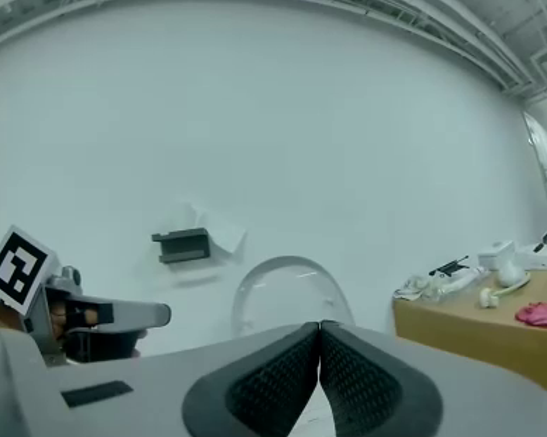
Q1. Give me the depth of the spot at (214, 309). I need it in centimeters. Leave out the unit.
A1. 74.8

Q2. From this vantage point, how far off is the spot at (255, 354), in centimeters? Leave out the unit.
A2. 8.0

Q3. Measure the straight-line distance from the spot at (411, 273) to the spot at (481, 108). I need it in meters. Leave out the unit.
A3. 1.965

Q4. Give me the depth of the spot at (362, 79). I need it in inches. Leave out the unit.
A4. 40.2

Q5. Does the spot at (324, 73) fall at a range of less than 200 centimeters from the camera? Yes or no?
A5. yes

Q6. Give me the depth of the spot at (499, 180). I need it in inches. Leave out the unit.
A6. 47.3

